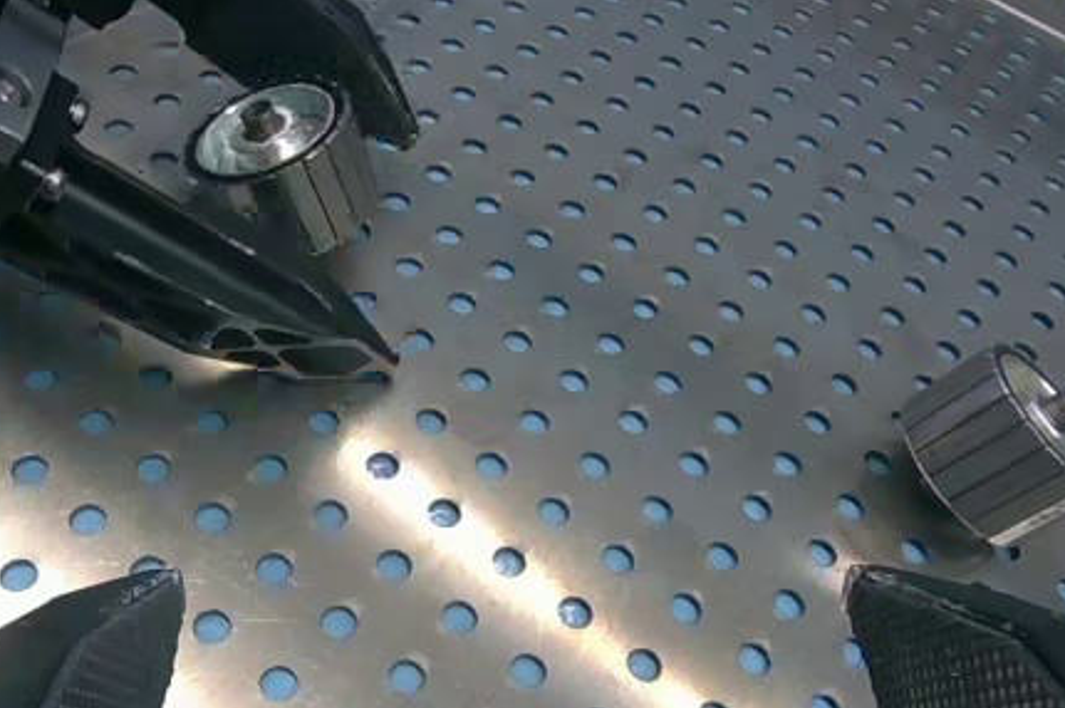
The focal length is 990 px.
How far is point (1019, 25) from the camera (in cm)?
35.3
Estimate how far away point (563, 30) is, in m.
0.299
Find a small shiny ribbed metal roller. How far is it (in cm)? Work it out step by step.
Pixel: (1001, 441)
Edges: (961, 361), (1042, 523)
Apparent span = sqrt((1042 - 961)^2 + (523 - 361)^2) = 181 px
True span ≈ 3.7 cm
Depth = focal length * true span / apparent span = 990 * 3.7 / 181 = 20.2 cm
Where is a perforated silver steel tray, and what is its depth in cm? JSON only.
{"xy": [739, 174], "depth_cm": 27.4}
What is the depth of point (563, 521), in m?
0.201
